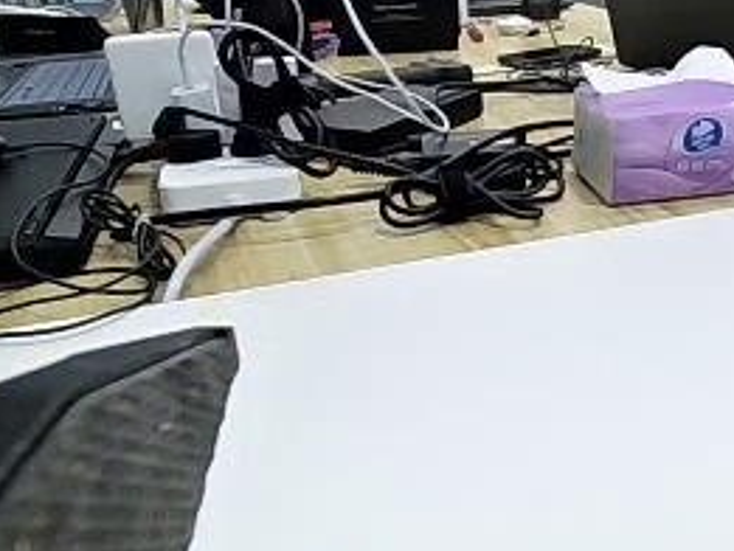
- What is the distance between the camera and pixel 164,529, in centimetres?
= 8.4
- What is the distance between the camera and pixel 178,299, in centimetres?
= 47.9
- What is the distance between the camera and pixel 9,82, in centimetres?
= 113.8
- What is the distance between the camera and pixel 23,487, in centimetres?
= 6.5
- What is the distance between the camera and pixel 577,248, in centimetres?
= 47.9
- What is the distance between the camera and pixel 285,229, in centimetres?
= 58.2
